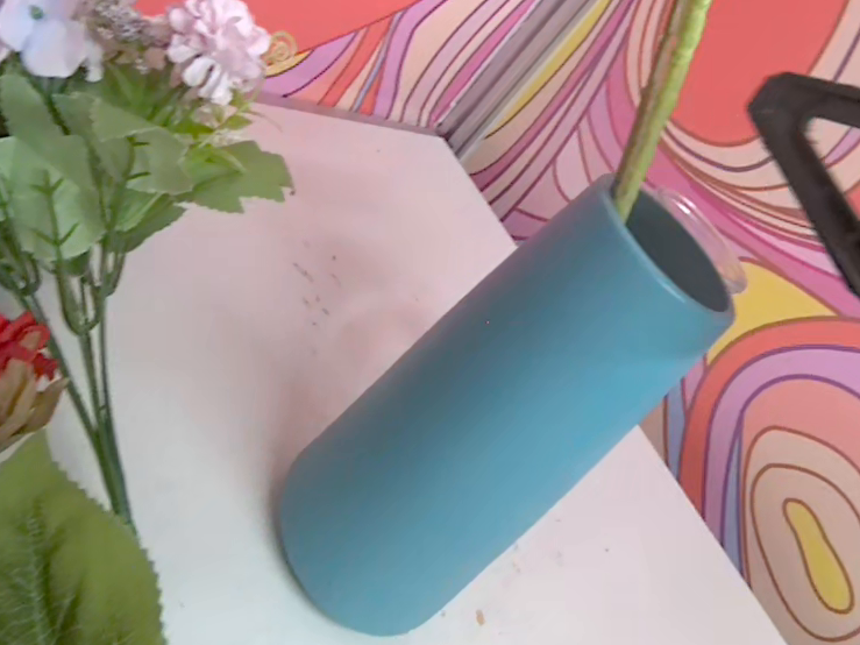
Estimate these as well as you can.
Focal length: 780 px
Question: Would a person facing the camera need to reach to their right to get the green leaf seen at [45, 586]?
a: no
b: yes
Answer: b

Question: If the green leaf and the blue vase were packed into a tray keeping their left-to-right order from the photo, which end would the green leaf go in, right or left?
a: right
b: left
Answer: b

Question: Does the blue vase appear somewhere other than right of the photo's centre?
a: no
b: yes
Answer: a

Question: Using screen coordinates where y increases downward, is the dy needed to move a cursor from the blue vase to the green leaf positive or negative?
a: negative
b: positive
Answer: b

